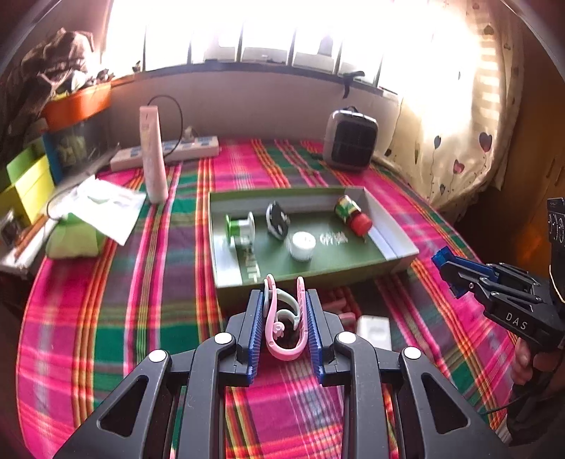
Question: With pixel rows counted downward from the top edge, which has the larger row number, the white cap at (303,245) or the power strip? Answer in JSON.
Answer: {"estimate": "the white cap"}

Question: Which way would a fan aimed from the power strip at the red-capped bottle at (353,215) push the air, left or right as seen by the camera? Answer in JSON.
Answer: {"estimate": "right"}

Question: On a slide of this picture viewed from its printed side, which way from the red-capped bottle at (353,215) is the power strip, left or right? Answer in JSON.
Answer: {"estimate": "left"}

